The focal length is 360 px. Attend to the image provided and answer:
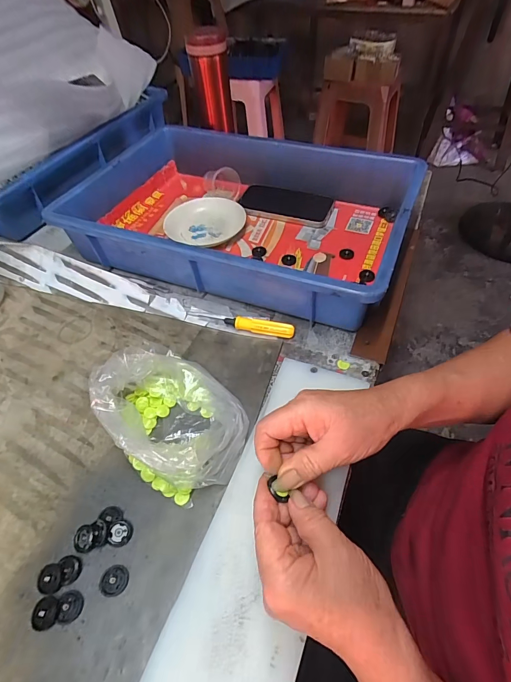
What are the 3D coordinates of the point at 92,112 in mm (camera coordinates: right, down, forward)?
(-242, -340, 570)

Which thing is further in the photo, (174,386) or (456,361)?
(174,386)

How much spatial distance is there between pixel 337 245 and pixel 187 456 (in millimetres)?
351

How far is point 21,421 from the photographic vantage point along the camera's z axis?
0.36 metres

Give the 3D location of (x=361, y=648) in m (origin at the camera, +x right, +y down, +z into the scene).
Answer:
(0.058, 0.167, 0.180)

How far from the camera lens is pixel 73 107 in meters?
0.54

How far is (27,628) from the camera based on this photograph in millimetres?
251

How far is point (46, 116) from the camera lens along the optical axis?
52.3 centimetres

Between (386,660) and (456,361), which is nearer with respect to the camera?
(386,660)

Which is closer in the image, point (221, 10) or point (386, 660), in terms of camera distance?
point (386, 660)

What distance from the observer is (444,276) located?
1301mm

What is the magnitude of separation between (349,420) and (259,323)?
7.47 inches

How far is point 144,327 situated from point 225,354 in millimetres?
110

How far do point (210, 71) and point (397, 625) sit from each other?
68.7 centimetres

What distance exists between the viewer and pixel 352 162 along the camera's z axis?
51.3cm

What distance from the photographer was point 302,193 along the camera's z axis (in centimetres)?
56.9

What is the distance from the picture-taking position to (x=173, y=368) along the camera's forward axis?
1.199 feet

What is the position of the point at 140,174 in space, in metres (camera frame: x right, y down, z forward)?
(-0.181, -0.263, 0.597)

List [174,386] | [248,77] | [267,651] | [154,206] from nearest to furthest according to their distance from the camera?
[267,651], [174,386], [154,206], [248,77]

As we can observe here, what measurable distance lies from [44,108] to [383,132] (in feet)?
4.64

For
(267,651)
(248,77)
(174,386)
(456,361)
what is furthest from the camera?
(248,77)

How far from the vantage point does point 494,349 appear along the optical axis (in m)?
0.31

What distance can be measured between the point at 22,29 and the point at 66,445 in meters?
0.62
